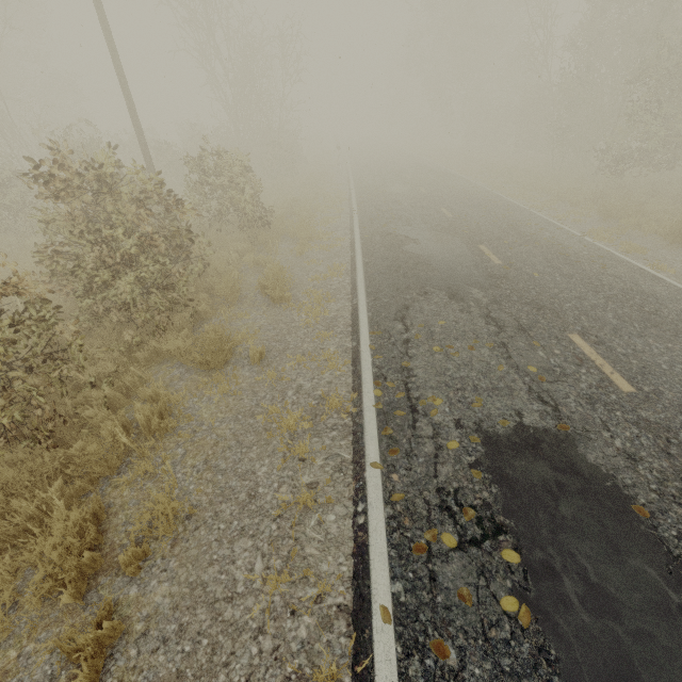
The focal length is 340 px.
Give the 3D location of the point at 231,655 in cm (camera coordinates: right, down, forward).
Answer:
(-89, 256, 277)

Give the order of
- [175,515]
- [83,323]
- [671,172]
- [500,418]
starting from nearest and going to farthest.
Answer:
[175,515], [500,418], [83,323], [671,172]

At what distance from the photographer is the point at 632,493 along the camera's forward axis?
11.5 ft

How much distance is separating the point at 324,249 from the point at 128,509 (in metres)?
8.95

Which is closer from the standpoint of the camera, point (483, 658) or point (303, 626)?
point (483, 658)

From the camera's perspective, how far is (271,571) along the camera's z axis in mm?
3273

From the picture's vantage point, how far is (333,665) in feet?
8.25

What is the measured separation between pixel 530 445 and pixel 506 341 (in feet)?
7.54

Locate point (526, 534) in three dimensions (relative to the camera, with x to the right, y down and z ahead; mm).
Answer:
(1774, 1846, 3254)

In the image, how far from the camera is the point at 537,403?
4648mm

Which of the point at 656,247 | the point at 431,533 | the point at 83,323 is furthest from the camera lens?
the point at 656,247

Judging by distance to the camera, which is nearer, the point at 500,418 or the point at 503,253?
the point at 500,418

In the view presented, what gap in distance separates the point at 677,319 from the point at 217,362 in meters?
8.51

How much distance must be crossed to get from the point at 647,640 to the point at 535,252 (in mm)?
9063

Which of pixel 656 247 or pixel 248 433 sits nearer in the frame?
pixel 248 433

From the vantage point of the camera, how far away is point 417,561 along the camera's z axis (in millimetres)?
3143

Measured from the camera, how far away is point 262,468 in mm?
4246

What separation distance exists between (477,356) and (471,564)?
3270 millimetres

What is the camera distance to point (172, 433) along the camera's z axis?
4.78 metres

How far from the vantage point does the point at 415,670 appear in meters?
2.53

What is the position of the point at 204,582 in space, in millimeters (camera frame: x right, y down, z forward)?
(-1291, 2276, 3215)

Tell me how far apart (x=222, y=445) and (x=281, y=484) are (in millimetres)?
1067

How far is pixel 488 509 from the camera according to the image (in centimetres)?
348
